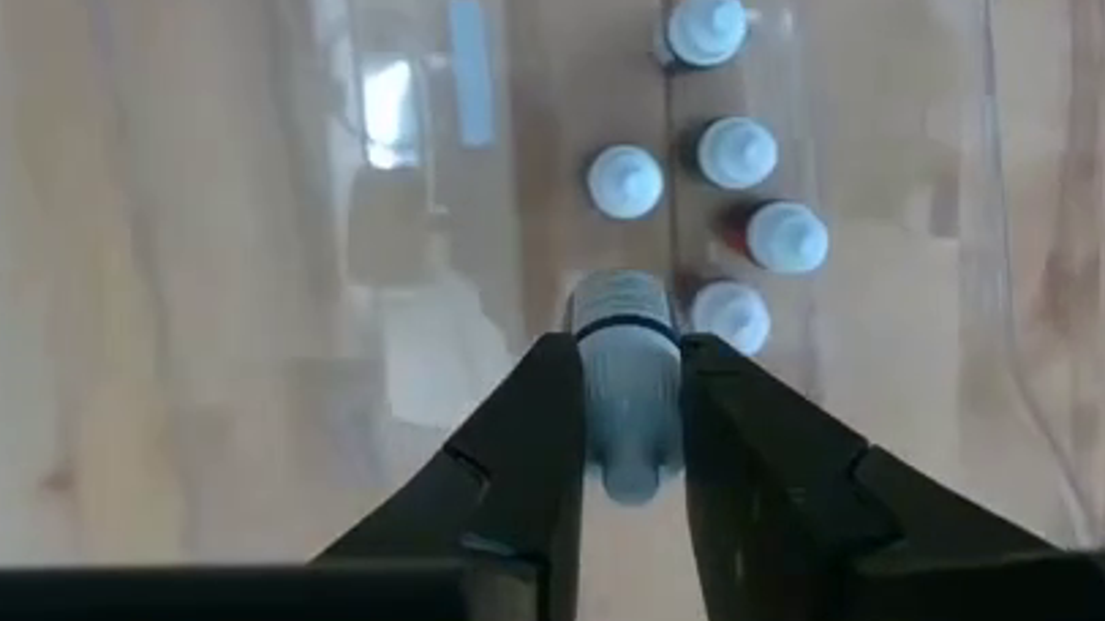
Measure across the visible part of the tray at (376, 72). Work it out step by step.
Actual span ≈ 20.6 cm
Opposite edges: (284, 142), (1000, 142)
Span in pixels = 1000 − 284 = 716 px
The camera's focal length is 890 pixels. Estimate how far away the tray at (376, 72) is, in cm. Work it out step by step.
Distance from the camera = focal length × actual span / span in pixels = 890 × 20.6 / 716 = 25.6 cm
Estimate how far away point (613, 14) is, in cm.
24.8
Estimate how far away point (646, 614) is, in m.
0.270
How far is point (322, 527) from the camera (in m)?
0.260
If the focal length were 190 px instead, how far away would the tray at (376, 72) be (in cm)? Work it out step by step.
Distance from the camera = focal length × actual span / span in pixels = 190 × 20.6 / 716 = 5.5 cm
